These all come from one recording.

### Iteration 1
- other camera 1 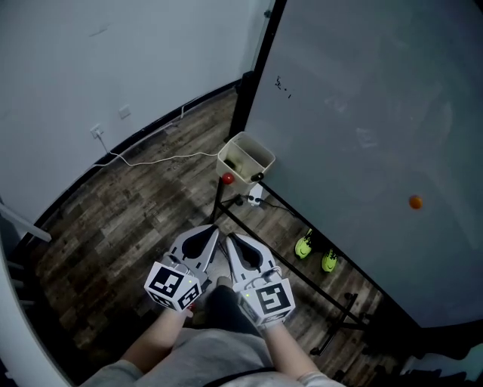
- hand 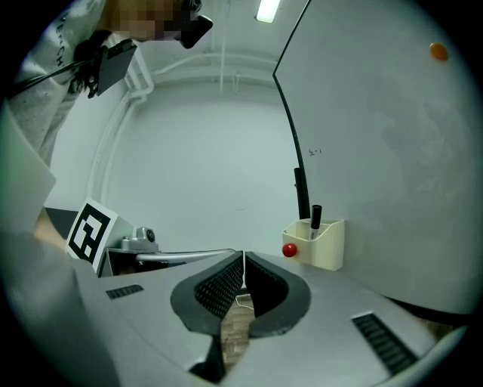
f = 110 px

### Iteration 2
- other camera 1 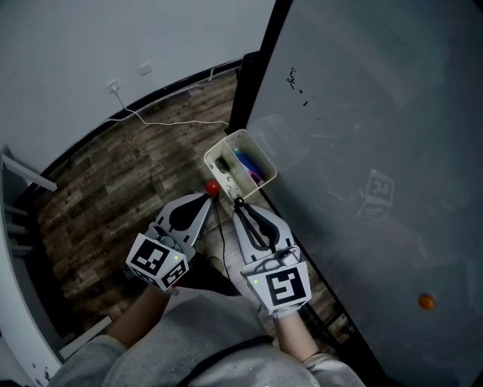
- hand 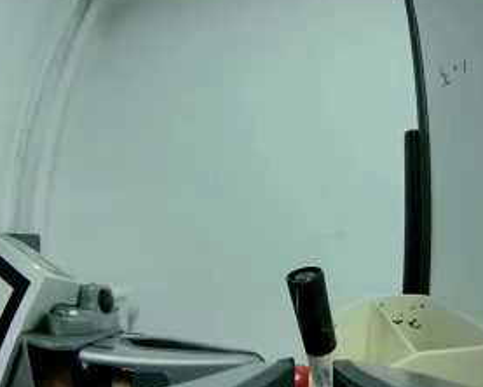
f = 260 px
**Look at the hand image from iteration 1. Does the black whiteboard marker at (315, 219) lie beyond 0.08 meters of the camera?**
yep

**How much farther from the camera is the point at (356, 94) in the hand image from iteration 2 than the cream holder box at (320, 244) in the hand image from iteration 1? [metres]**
1.11

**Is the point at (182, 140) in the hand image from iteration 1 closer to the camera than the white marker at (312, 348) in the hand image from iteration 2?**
nope

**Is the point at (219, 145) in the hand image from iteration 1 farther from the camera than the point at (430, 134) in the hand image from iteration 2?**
yep

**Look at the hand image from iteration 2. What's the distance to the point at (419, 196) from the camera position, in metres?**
0.22

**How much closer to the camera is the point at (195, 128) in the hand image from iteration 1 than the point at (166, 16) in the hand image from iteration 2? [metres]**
0.35

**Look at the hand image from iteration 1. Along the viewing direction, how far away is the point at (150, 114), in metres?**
1.36

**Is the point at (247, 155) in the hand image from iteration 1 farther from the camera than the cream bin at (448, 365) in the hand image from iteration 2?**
yep

